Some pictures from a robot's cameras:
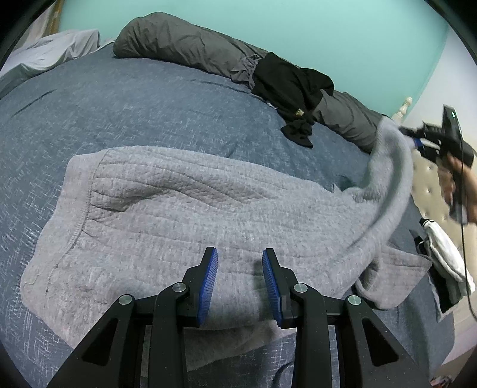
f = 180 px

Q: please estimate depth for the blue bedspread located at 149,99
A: Roughly 32 cm from the viewpoint.
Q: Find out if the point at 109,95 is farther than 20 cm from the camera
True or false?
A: true
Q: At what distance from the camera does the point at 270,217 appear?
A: 17 cm.
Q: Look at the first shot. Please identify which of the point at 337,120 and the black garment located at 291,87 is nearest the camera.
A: Pretty sure it's the black garment located at 291,87.
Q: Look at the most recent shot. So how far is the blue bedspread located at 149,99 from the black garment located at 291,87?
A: My estimate is 56 cm.
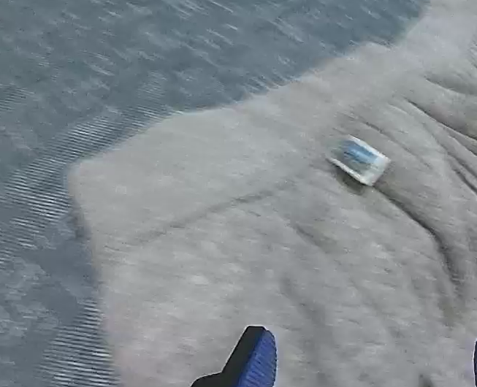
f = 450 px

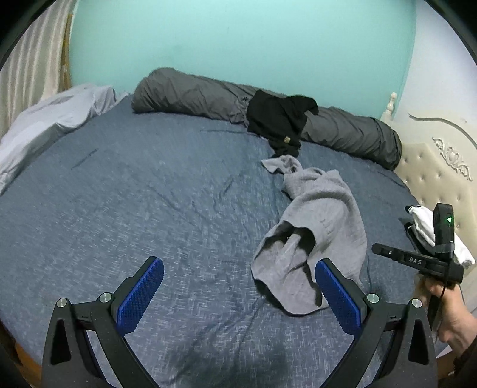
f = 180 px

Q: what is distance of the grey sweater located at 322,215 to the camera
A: Depth: 38 cm.
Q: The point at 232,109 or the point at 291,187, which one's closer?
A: Should be the point at 291,187.
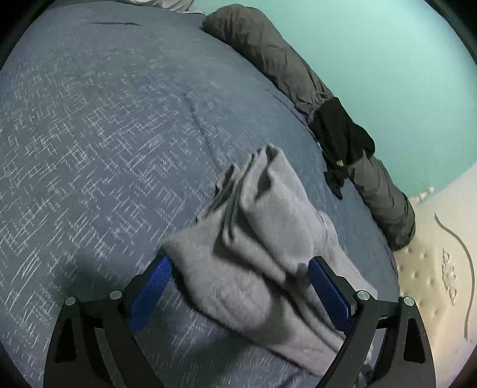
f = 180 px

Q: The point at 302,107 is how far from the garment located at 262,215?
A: Roughly 72 cm in a straight line.
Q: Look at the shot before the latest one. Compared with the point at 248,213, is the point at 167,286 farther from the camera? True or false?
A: false
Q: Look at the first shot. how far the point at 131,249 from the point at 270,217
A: Close to 13 cm.
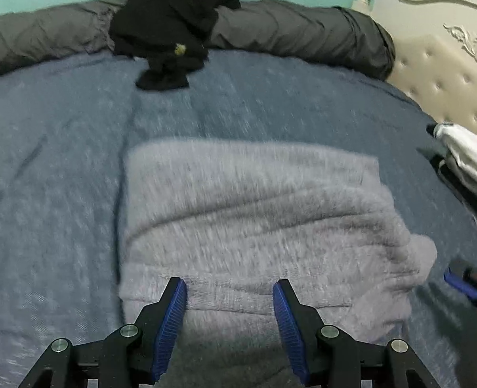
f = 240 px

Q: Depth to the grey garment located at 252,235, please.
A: Looks like 14 cm.
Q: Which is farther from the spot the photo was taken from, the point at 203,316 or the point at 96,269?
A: Looks like the point at 96,269.
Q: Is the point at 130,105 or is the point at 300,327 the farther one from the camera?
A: The point at 130,105 is more distant.
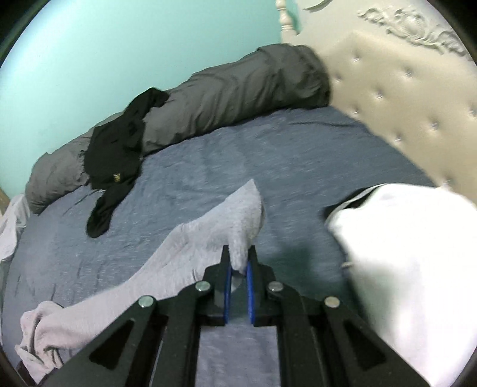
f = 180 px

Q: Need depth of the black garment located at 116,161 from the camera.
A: The camera is 57 cm from the black garment located at 116,161.
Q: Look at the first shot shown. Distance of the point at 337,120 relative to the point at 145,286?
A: They're about 93 cm apart.
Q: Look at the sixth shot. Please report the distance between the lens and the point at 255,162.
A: About 47 cm from the camera.
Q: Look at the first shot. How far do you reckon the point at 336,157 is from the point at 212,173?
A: Around 54 cm.
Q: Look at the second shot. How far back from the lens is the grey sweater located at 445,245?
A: Roughly 13 cm.
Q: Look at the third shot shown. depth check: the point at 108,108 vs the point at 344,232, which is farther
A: The point at 108,108, by depth.
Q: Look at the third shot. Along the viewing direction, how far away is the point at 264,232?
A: The camera is 42 cm from the point at 264,232.
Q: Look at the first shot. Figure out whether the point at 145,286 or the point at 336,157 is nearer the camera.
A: That's the point at 145,286.
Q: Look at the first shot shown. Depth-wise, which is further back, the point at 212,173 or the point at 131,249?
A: It would be the point at 212,173.
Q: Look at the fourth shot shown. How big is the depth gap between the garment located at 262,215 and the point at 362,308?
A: About 6 cm further away.
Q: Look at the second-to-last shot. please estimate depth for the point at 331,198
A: 15 cm, roughly.
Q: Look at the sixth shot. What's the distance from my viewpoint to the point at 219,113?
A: Close to 59 cm.
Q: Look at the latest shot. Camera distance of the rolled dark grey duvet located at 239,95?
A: Roughly 56 cm.
